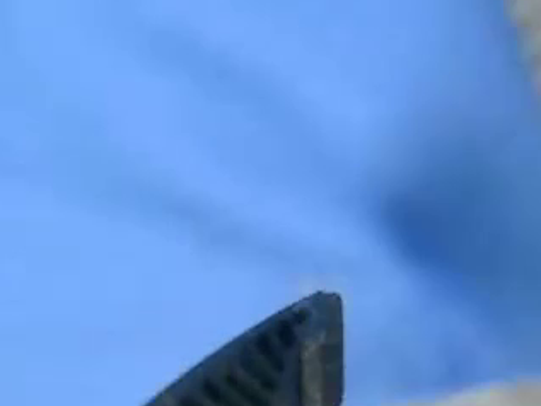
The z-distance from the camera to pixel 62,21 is 0.157 m.
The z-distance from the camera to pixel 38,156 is 0.168 m.
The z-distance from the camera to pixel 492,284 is 0.168 m.
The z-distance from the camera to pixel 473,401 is 0.181 m.
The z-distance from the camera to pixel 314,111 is 0.158 m.
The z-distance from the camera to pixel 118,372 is 0.187 m.
